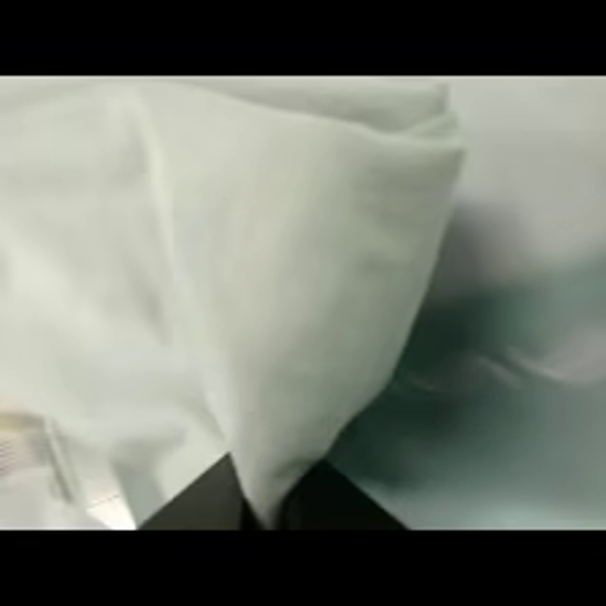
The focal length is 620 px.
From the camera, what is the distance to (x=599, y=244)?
122 mm

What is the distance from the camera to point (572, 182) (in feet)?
0.40

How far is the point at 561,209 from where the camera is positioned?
12.6cm

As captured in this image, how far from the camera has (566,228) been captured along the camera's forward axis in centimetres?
12.6

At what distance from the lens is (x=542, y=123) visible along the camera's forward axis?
0.404 ft

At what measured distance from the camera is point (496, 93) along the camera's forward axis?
0.13 meters

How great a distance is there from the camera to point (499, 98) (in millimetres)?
128
